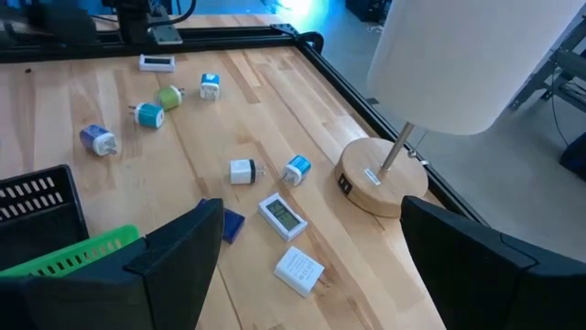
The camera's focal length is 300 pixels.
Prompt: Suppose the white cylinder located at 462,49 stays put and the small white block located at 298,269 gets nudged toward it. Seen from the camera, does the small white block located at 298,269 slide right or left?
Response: Right.

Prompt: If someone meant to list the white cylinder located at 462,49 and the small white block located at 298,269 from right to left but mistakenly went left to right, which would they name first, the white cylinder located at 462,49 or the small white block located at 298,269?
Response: The small white block.

